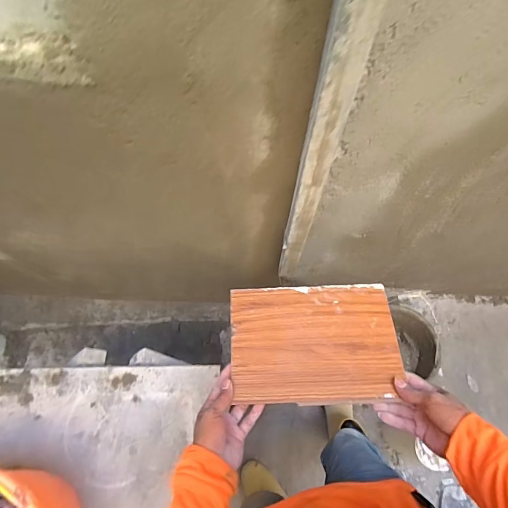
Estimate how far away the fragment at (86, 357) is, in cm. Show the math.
Edge pixels: (68, 362), (105, 361)
Actual size ≈ 8.9 cm
Apparent size = √((105 − 68)² + (362 − 361)²) = 37 px
Focal length ≈ 370 px
Depth = focal length × actual size ÷ apparent size = 370 × 8.9 ÷ 37 = 89.0 cm
